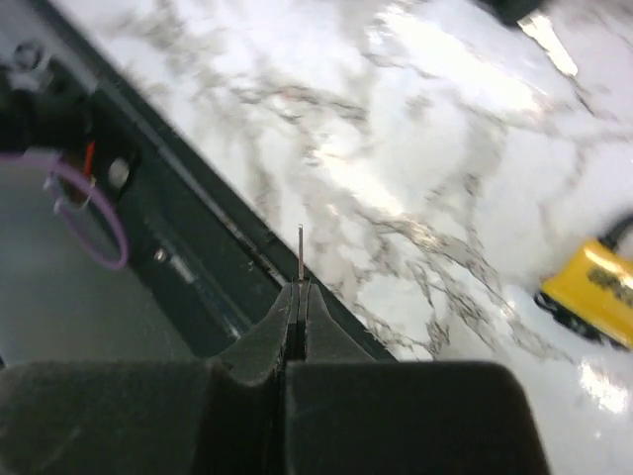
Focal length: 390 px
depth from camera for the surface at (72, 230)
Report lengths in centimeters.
46.7
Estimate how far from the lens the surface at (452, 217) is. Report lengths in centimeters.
24.3
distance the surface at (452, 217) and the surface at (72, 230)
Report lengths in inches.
17.5
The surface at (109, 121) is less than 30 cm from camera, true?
No
